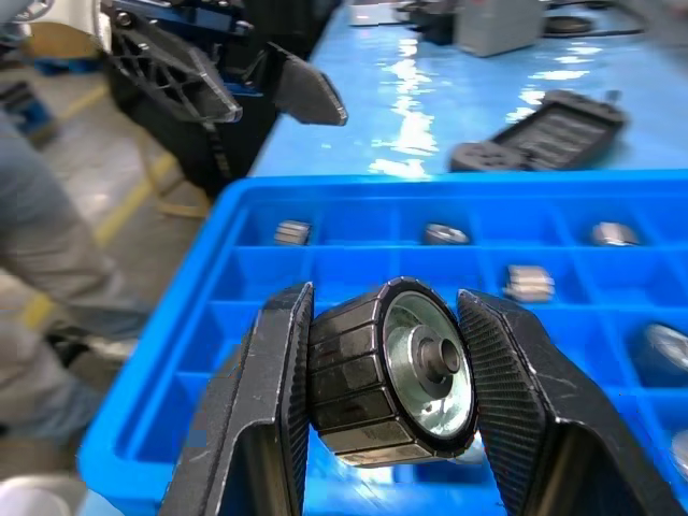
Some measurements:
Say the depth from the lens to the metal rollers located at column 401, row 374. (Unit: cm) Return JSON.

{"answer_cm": 8.1}

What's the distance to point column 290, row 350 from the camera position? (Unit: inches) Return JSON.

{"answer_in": 2.8}

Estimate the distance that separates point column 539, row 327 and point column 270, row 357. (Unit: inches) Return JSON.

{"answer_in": 1.9}

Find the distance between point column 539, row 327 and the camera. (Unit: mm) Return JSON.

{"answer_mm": 76}

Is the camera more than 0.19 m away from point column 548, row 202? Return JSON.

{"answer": true}

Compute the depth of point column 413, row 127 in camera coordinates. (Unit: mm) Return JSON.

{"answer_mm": 462}

